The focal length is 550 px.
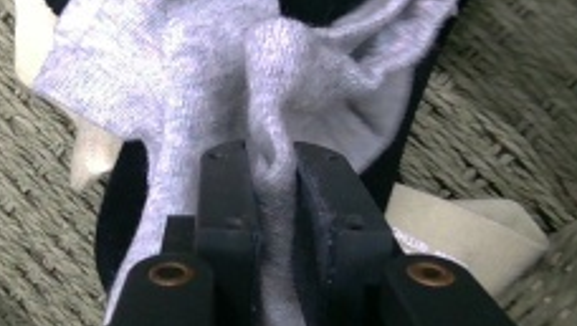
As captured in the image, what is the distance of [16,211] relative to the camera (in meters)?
0.195

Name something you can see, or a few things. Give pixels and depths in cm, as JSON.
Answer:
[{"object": "grey sock", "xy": [191, 41], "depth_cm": 12.2}]

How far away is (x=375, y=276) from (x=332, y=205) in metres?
0.012

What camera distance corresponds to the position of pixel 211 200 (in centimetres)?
8.4

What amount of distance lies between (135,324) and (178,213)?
0.043 meters

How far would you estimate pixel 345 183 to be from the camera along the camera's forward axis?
92 millimetres

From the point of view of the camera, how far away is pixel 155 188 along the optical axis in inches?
4.18

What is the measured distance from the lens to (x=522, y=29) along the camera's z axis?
0.597 feet

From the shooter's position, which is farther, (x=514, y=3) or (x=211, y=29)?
(x=514, y=3)

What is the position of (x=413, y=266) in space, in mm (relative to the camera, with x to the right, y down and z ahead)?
(16, 14, 76)

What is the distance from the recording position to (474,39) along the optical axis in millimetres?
183

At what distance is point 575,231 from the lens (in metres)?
0.175

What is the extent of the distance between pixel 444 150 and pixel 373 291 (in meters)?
0.114

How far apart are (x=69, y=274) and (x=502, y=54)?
0.543 feet

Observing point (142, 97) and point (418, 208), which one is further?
point (418, 208)

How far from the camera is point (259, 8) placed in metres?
0.141

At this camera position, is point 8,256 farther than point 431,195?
Yes

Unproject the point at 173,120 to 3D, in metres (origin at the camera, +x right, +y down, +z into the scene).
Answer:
(-0.023, -0.008, 0.106)
